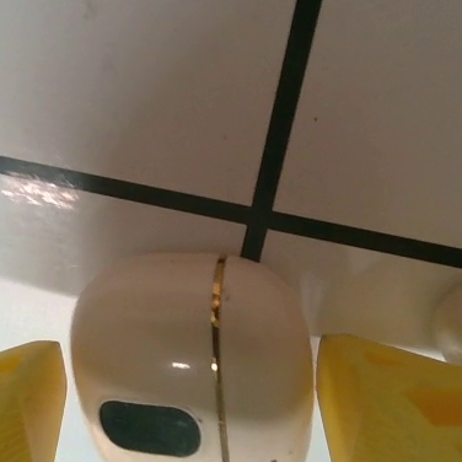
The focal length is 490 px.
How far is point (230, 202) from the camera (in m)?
0.091
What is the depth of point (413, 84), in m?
0.077
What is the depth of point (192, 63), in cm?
8.2
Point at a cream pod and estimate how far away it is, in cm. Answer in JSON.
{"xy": [178, 315], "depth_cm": 8.2}
